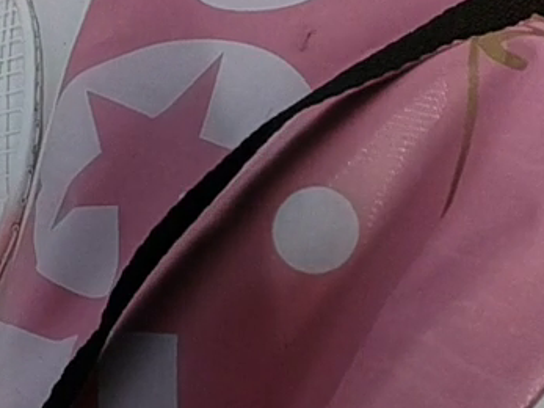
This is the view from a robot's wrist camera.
**For this image, is the camera closer to pixel (119,178) or not, when compared with pixel (18,5)? Format: JSON**
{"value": true}

**I need the actual distance from pixel (123,204) to pixel (18,5), not the on-screen one. Use mm. Format: JSON**
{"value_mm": 121}

**How far back from the lens is pixel (262,0)? Use mm. Format: JSON**
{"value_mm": 183}

**So how far away from us is pixel (123,204) in this picture? Use mm. Format: JSON**
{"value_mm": 171}

**Give me the depth of pixel (83,2). Use mm. Format: JSON**
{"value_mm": 211}

**What is the Euclidean distance between pixel (66,317) and pixel (262,0)? Use mm. Format: JSON**
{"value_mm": 128}

**Depth order question: does pixel (66,317) come after pixel (126,90) going away from the camera? Format: JSON**
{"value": false}

